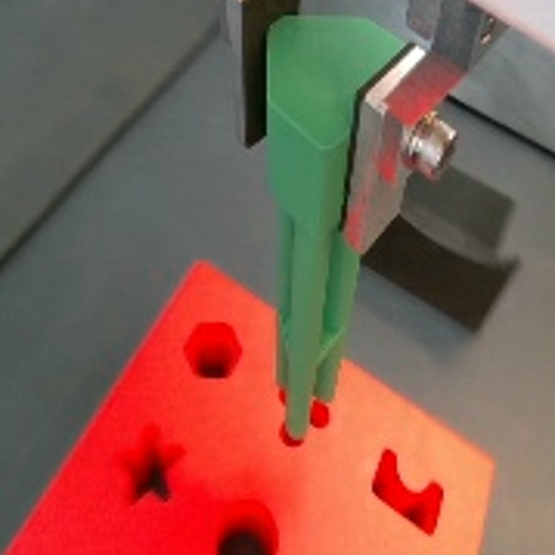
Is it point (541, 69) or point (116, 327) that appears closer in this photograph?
point (116, 327)

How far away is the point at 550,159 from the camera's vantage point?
21.13 inches

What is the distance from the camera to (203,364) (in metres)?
0.357

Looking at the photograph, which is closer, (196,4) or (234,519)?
(234,519)

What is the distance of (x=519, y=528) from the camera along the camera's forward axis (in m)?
0.342

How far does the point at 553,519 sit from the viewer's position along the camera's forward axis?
348mm

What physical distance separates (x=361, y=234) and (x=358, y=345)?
26.8 cm

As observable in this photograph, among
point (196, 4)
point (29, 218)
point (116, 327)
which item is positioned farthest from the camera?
point (196, 4)

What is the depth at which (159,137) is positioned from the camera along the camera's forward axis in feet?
1.584

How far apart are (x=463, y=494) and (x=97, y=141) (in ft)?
1.255

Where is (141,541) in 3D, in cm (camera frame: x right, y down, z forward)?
(-7.4, 10.8, 26.7)

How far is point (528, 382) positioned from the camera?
1.309 ft

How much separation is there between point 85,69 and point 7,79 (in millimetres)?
74

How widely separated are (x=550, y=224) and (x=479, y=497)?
282 millimetres

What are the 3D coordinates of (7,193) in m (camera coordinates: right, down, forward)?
(-0.219, -0.051, 0.393)

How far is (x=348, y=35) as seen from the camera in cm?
13.8

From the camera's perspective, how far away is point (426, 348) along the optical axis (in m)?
0.404

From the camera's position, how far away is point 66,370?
0.360 m

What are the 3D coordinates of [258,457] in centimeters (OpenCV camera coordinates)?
(-1.1, 8.2, 29.6)

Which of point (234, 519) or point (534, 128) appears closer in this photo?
point (234, 519)

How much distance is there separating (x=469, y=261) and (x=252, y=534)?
0.736 feet

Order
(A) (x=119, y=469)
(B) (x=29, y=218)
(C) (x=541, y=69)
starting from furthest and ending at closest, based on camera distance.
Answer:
(C) (x=541, y=69) > (B) (x=29, y=218) > (A) (x=119, y=469)

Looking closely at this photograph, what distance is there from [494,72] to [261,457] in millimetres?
427
